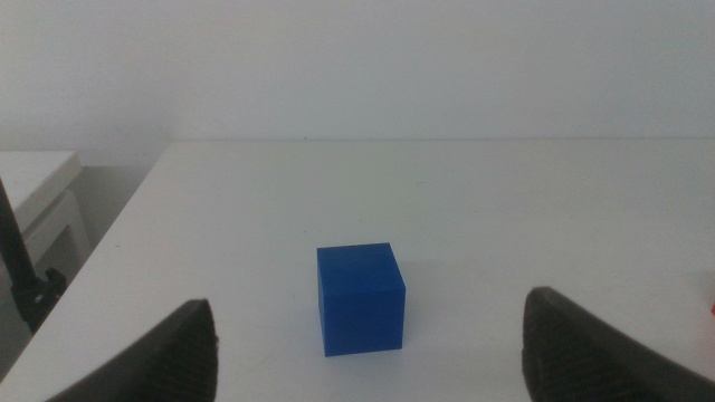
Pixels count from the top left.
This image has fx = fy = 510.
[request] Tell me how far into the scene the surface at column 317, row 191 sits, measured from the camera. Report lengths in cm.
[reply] 53.1
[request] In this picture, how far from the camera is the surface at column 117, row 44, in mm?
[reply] 577
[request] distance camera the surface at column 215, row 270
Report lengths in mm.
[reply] 413
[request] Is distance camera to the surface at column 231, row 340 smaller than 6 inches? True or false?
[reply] False
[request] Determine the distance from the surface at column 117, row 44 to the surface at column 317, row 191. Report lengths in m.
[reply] 0.289
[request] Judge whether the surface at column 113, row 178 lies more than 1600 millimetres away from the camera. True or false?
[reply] False
